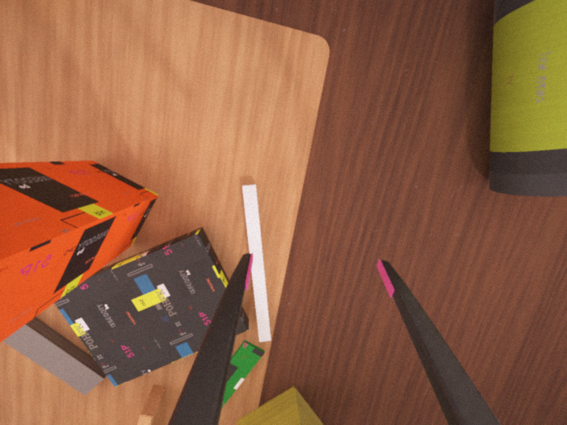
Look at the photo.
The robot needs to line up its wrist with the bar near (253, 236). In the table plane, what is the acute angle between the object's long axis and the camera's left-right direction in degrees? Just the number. 86
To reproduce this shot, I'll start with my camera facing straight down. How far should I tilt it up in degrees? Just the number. 14
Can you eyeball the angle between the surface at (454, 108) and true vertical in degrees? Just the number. 90
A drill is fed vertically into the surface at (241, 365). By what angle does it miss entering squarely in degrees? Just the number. 0
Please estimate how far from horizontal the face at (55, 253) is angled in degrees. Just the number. 90
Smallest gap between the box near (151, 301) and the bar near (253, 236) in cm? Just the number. 0.7
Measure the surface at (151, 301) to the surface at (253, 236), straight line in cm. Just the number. 8.9
